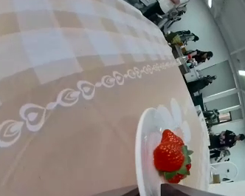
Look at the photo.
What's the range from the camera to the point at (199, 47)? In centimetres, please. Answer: 426 cm
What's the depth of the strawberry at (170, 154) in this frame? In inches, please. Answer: 4 in
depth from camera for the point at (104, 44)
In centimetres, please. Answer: 16 cm
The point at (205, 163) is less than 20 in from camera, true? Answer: Yep
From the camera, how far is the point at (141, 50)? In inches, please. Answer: 9 in
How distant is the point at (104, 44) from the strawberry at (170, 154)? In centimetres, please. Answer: 16 cm
